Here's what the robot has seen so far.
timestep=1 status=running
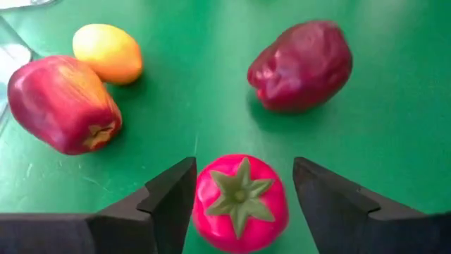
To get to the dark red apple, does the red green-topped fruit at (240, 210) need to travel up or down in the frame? up
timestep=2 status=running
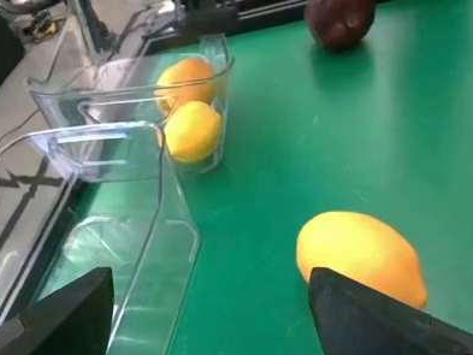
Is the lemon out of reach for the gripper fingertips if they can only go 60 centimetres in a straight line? no
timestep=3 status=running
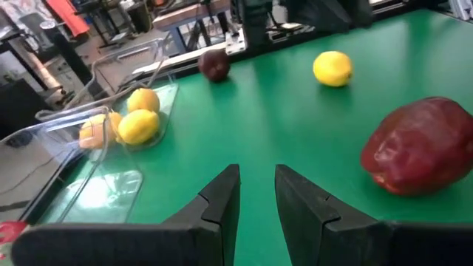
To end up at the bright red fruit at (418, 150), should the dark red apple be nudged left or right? right
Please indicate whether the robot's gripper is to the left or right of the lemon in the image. left
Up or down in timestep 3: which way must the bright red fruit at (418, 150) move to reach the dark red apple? up
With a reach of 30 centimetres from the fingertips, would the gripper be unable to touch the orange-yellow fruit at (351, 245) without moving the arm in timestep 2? no
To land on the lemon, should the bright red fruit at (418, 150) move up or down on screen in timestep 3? up
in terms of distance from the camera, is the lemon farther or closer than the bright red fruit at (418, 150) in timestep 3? farther
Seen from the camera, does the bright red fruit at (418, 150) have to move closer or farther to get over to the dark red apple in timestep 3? farther
